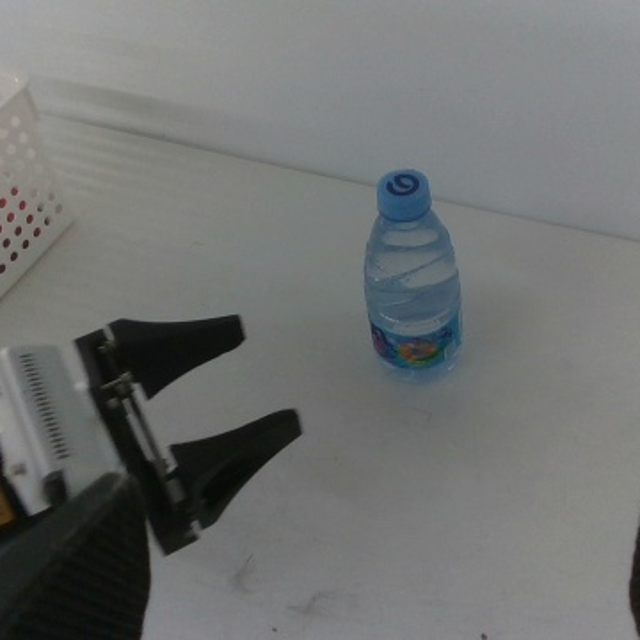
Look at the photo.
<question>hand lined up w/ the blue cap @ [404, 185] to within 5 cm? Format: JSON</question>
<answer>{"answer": true}</answer>
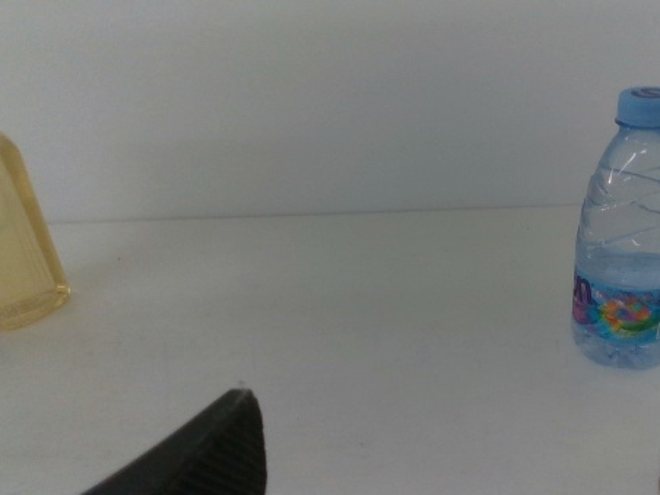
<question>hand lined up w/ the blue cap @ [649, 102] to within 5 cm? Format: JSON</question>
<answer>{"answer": false}</answer>
